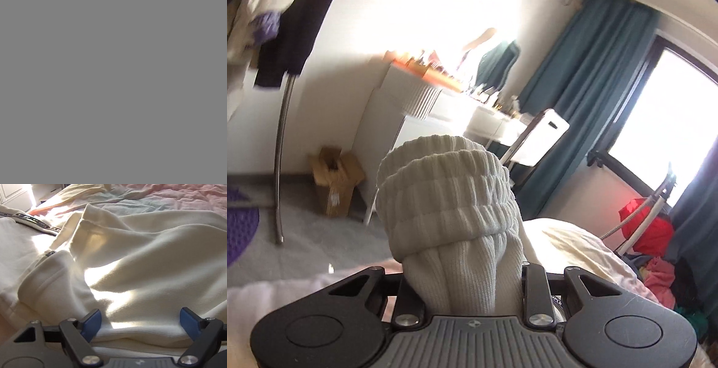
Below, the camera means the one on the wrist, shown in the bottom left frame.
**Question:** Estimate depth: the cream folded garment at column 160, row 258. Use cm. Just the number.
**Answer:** 19.9

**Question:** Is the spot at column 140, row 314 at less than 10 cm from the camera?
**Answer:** no

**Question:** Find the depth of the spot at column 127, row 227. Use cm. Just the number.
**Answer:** 26.2

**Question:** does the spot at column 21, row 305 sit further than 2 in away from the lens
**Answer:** yes

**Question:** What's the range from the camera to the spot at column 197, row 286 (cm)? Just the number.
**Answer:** 16.6

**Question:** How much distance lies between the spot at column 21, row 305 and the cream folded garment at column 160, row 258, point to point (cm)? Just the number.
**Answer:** 16.5

